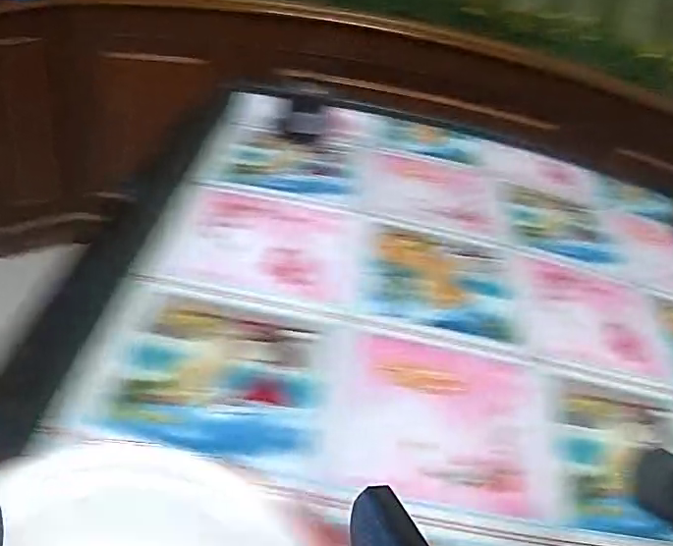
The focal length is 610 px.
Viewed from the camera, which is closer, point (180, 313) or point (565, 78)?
point (180, 313)

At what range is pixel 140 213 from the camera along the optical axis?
0.490 metres

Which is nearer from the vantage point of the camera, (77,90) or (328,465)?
(328,465)

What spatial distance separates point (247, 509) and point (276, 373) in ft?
0.598

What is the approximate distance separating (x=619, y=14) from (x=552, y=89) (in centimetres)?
30.2

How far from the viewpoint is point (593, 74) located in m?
1.332

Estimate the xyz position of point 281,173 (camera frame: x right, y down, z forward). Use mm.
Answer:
(-51, -97, 584)

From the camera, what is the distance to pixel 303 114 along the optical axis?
631mm

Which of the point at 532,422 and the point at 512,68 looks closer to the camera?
the point at 532,422

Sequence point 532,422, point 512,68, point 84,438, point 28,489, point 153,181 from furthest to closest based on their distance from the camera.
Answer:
point 512,68 > point 153,181 > point 532,422 > point 84,438 > point 28,489

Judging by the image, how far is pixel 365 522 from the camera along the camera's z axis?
0.357ft

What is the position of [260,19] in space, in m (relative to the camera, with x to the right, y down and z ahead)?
(-0.143, -0.574, 1.283)

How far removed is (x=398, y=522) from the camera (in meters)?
0.102

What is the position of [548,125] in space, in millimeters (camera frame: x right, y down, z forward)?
(529, -358, 1387)

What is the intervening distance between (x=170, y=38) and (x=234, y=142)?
0.844 m

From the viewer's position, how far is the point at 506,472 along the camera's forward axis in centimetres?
34.7

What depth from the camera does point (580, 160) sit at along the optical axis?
785 millimetres

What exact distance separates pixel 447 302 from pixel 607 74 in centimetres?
118.3

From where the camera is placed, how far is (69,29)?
1289 millimetres

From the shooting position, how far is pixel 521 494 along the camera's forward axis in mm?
337

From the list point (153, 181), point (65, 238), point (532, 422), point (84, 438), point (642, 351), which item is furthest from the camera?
point (65, 238)

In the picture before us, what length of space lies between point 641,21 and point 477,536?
1.462m

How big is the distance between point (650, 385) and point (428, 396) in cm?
20.8
